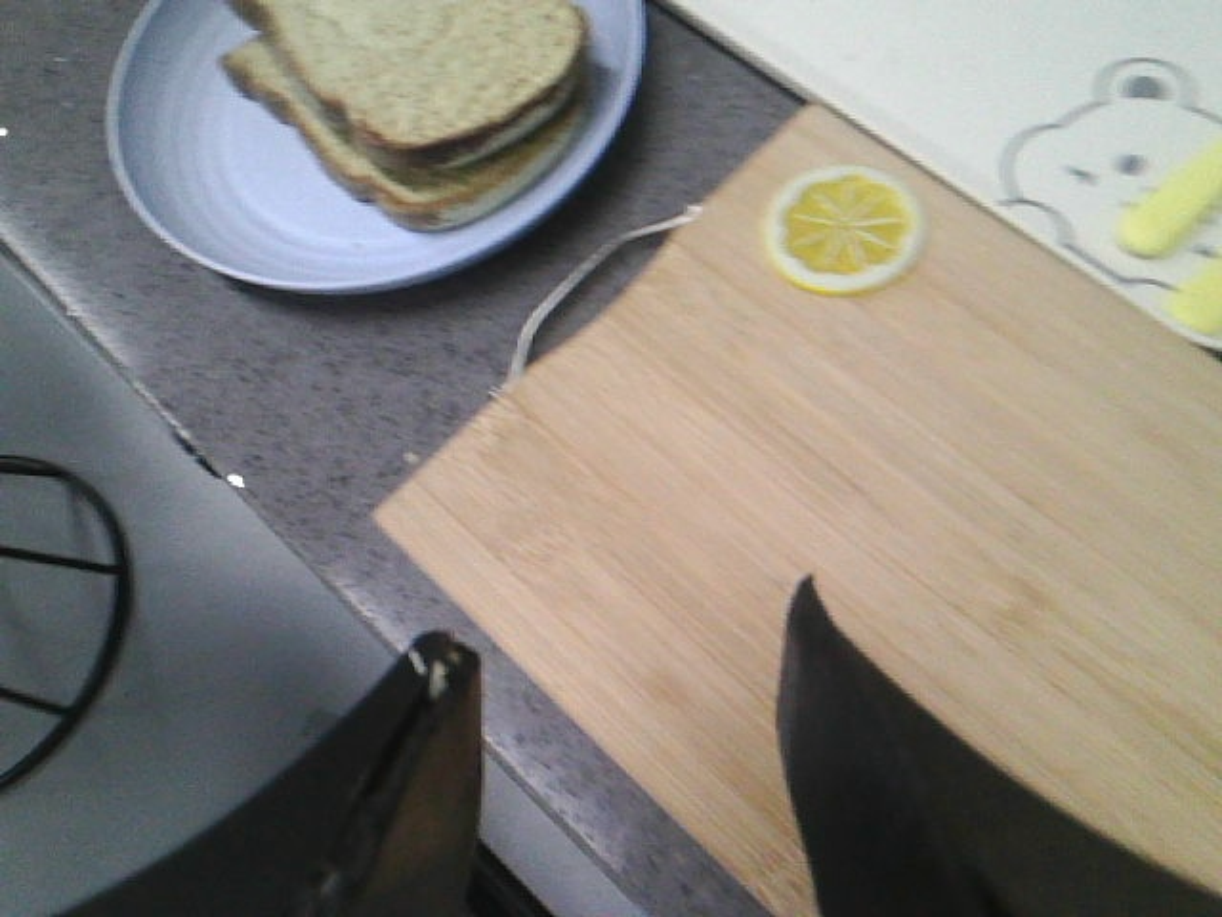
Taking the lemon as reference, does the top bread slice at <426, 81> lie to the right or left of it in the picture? left
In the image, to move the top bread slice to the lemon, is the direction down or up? down
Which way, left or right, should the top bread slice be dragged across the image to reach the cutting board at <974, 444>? right
